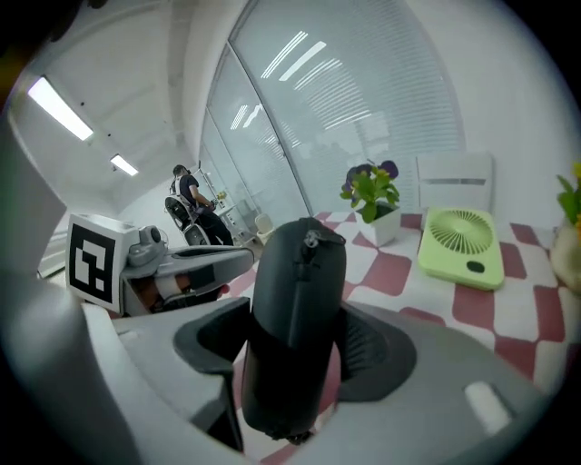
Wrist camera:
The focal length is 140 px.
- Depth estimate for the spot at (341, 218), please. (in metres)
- 0.403 metres.
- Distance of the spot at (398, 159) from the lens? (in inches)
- 20.6 inches.
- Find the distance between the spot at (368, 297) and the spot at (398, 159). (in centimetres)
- 70.1 centimetres.
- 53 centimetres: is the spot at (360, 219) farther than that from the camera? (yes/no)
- No.
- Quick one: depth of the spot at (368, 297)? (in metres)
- 0.173 metres.
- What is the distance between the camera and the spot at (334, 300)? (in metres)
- 0.072 metres.
